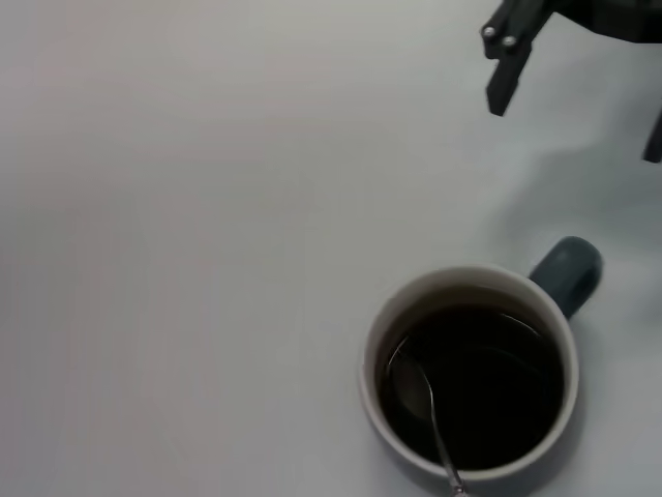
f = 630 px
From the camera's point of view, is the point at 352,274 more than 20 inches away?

No.

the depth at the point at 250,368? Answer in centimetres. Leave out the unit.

34.9

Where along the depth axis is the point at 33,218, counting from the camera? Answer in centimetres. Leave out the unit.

43.3

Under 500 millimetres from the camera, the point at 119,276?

Yes.

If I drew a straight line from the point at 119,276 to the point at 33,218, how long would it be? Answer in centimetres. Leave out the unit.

8.8

